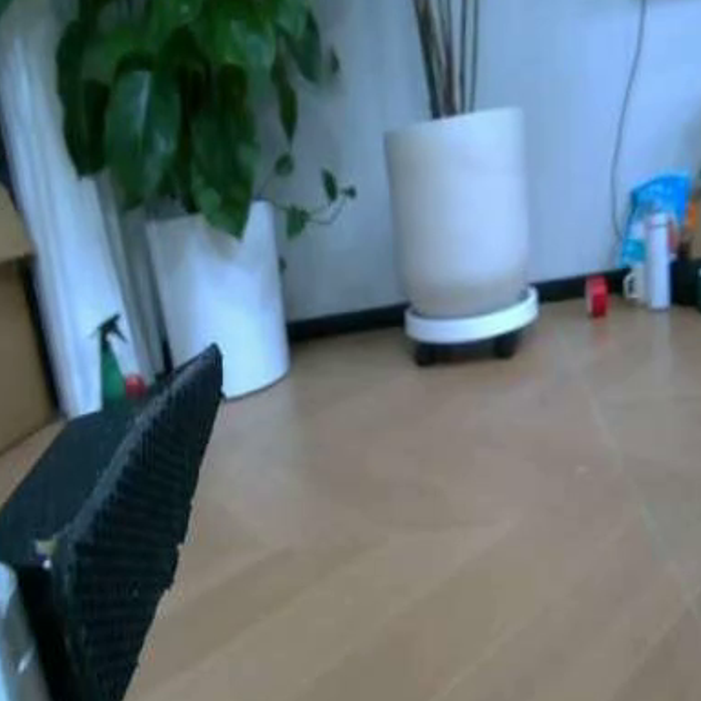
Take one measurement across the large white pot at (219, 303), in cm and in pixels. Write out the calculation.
Actual size ≈ 34.9 cm
Endpoints: (163, 312), (282, 294)
Apparent size = √((282 - 163)² + (312 - 294)²) = 120 px
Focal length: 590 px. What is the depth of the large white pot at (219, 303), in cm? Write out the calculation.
Distance = focal length · actual size / apparent size = 590 · 34.9 / 120 = 171.6 cm
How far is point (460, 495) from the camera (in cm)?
106.0
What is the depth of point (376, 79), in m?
2.057
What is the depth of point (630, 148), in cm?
200.8
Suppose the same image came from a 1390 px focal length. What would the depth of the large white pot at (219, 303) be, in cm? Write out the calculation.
Distance = focal length · actual size / apparent size = 1390 · 34.9 / 120 = 404.3 cm
